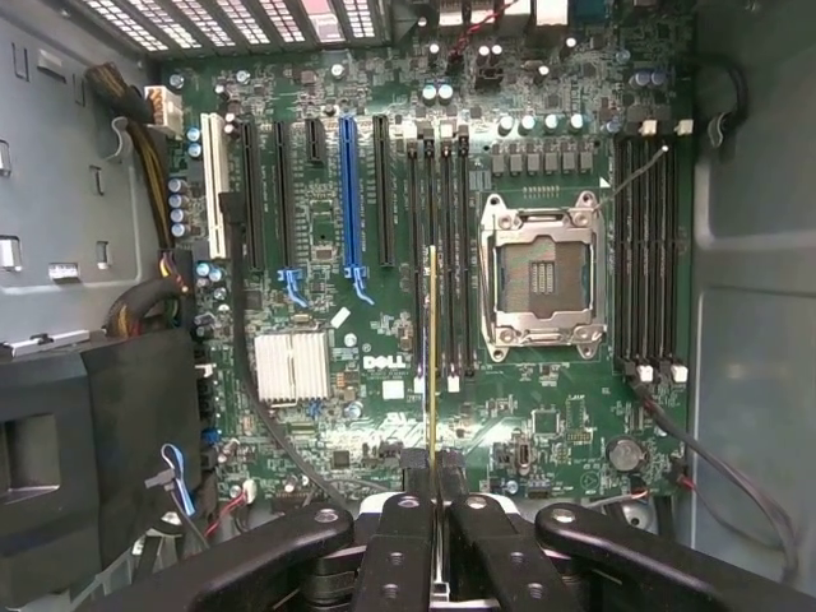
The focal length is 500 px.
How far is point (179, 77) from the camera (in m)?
0.308
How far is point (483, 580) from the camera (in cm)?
8.5
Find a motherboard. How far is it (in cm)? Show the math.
Location: (468, 200)
Endpoints: (196, 260), (687, 247)
Span in the image = sqrt((687 - 196)^2 + (260 - 247)^2) = 491 px
Physical span ≈ 30.5 cm
Distance from the camera = focal length * physical span / span in the image = 500 * 30.5 / 491 = 31.1 cm
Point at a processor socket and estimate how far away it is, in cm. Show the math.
Location: (542, 255)
Endpoints: (540, 209), (544, 346)
Span in the image = sqrt((544 - 540)^2 + (346 - 209)^2) = 137 px
Physical span ≈ 8.4 cm
Distance from the camera = focal length * physical span / span in the image = 500 * 8.4 / 137 = 30.7 cm
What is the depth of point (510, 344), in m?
0.312
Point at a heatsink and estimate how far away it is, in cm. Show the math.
Location: (290, 357)
Endpoints: (256, 370), (327, 364)
Span in the image = sqrt((327 - 256)^2 + (370 - 364)^2) = 71 px
Physical span ≈ 4.5 cm
Distance from the camera = focal length * physical span / span in the image = 500 * 4.5 / 71 = 31.7 cm
